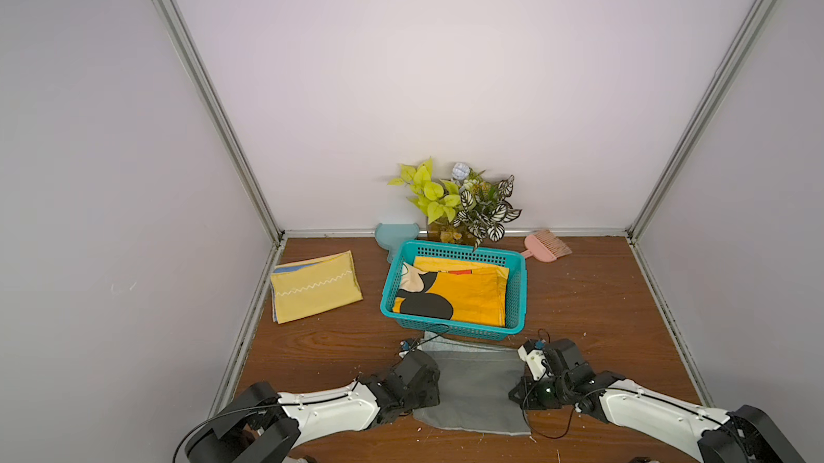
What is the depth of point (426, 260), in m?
1.094
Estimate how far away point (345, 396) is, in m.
0.577
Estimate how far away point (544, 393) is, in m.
0.761
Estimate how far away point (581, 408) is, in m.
0.646
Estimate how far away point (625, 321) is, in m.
1.036
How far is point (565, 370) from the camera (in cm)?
69.2
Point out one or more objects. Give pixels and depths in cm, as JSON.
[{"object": "mustard zigzag pillowcase", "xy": [328, 282], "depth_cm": 110.0}, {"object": "teal dustpan", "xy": [390, 236], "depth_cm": 122.2}, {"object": "artificial green plant", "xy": [467, 208], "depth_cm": 94.3}]
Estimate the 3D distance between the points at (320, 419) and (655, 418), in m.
0.466
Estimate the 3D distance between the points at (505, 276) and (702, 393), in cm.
56.5
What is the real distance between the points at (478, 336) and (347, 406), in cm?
46.4
